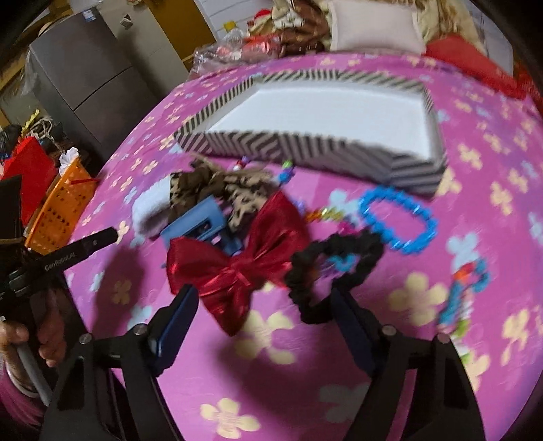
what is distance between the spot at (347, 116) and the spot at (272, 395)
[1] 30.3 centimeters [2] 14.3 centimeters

[1] 30.3 centimeters

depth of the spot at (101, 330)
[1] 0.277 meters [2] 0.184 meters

[2] 0.184 meters

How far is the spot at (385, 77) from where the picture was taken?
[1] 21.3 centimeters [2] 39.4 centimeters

[1] 21.3 centimeters

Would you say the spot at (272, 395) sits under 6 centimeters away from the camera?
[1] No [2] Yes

[1] No

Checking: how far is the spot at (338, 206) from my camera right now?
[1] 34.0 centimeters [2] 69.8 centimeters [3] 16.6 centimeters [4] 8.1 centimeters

[3] 16.6 centimeters

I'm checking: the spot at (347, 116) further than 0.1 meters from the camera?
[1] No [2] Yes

[2] Yes

